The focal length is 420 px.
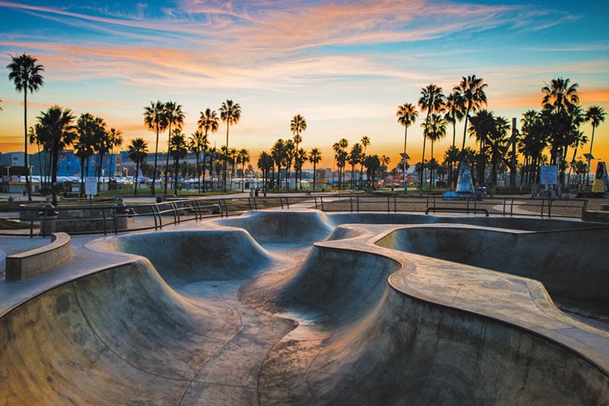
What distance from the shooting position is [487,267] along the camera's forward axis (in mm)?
14352

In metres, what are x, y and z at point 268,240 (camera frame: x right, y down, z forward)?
(-1.83, 1.91, 21.00)

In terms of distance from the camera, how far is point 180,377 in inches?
291

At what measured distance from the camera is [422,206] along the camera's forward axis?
3703 cm

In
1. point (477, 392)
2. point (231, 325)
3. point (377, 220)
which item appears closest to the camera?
point (477, 392)

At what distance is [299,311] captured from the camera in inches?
430

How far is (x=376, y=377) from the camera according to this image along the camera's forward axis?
636cm

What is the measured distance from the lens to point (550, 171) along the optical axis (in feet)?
92.9

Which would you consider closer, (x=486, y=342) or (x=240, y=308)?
(x=486, y=342)

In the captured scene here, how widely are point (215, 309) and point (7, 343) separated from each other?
574 cm

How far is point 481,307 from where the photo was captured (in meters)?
6.39

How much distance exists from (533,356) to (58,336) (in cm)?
674

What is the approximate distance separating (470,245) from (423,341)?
1001 centimetres

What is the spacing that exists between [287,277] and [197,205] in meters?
8.23

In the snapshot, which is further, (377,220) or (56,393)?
(377,220)

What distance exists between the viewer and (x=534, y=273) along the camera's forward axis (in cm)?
1353

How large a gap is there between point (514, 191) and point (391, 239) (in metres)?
68.4

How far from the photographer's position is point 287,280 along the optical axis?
12.5 m

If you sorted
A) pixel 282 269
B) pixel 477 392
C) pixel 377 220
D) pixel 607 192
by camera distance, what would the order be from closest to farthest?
1. pixel 477 392
2. pixel 282 269
3. pixel 377 220
4. pixel 607 192

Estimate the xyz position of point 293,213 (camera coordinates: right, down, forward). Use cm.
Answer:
(-58, 58, 2205)

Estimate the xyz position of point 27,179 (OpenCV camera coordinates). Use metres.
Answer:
(-33.19, -2.77, 49.72)

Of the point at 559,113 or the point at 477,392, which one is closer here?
the point at 477,392

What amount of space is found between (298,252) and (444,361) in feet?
43.2
